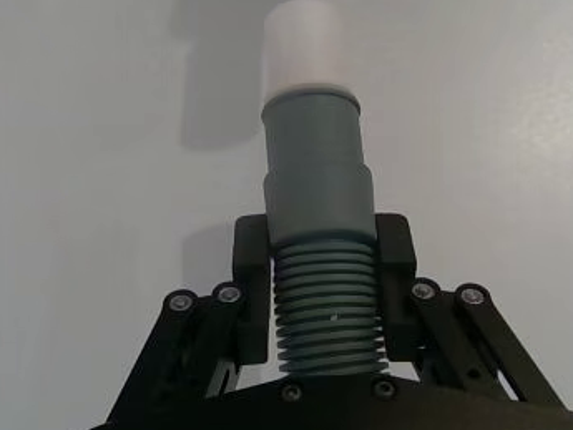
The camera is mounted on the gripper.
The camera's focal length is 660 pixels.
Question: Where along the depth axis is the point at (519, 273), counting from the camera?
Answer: about 22.5 centimeters

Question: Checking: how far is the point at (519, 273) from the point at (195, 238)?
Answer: about 11.2 centimeters

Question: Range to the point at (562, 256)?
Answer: about 22.7 centimeters

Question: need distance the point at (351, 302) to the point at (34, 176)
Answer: about 13.8 centimeters

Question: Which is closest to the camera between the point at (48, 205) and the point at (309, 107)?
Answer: the point at (309, 107)

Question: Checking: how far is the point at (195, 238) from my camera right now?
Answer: about 22.6 centimeters

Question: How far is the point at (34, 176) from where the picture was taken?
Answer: about 23.3 centimeters

